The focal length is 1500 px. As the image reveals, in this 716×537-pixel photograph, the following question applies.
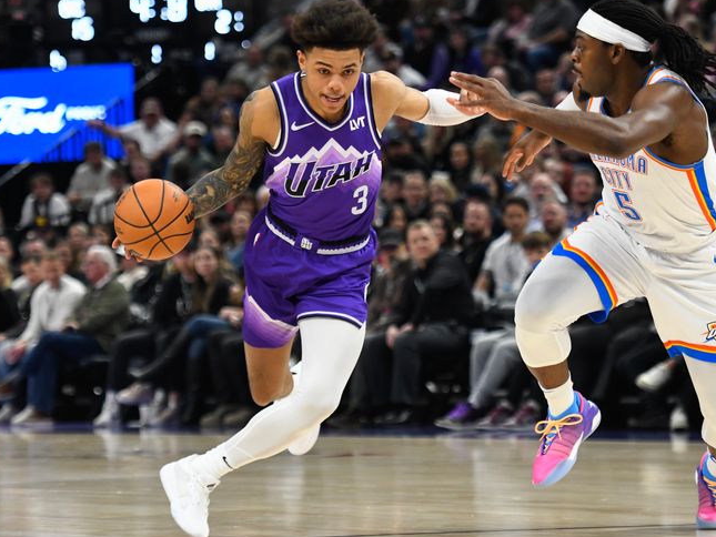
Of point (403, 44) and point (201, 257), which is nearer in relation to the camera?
point (201, 257)

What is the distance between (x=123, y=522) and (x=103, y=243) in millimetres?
8707

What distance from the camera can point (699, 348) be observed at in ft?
17.2

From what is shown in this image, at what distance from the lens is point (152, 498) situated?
6.36m

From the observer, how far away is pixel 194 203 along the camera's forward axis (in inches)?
213

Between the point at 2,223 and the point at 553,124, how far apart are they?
45.4ft

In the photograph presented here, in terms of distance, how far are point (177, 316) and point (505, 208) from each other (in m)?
2.88

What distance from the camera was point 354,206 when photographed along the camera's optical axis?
5359mm

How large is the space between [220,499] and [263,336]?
1.10 m

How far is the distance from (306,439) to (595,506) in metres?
1.17

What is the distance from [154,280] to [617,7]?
27.4ft

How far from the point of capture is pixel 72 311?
12.8m

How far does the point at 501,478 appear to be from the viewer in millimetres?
7023

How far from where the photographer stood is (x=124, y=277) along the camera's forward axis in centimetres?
1341

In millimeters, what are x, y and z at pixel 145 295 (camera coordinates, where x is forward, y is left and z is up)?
(13106, 1844, -236)

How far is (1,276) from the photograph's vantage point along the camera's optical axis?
13.5 m

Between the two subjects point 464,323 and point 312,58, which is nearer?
point 312,58

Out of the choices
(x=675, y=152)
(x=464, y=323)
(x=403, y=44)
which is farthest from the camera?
(x=403, y=44)

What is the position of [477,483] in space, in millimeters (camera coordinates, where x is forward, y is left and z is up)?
(6845, -546, -978)

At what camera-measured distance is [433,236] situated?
35.6ft

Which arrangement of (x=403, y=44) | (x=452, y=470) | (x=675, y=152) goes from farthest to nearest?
(x=403, y=44)
(x=452, y=470)
(x=675, y=152)

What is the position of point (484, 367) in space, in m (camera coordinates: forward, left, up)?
(10.59, -0.89, -0.70)

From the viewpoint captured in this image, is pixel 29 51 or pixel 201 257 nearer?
pixel 201 257
